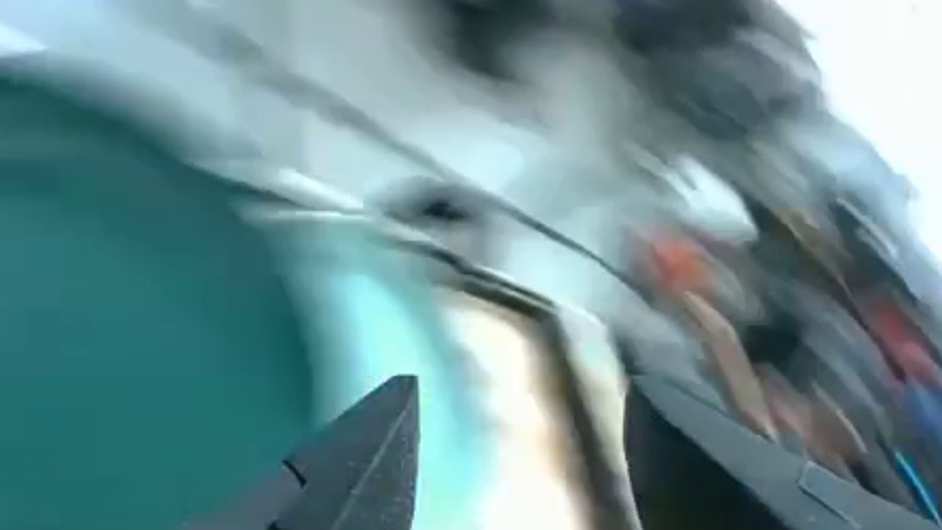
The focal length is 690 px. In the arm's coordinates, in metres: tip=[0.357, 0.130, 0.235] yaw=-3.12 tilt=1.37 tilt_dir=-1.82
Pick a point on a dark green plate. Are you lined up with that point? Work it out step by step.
Dark green plate: at (53, 374)
Going straight down, the gripper lands: below the picture
Offset right in the picture ≈ -0.020 m
Offset up in the picture ≈ 0.105 m
Picture right, in the arm's axes = (cos(yaw), sin(yaw)) = (cos(-3.12), sin(-3.12)) = (-1.000, -0.022)
Picture up, in the arm's axes = (-sin(yaw), cos(yaw)) = (0.022, -1.000)
Move = offset right × picture right + offset up × picture up = -0.020 × (-1.000, -0.022) + 0.105 × (0.022, -1.000) = (0.022, -0.105) m
Goal = tip + move = (0.357, 0.130) + (0.022, -0.105) = (0.379, 0.025) m
Length of the move = √(0.022² + (-0.105)²) = 0.107 m
Lined up (within 0.02 m)? 0.107 ≥ 0.02, so no
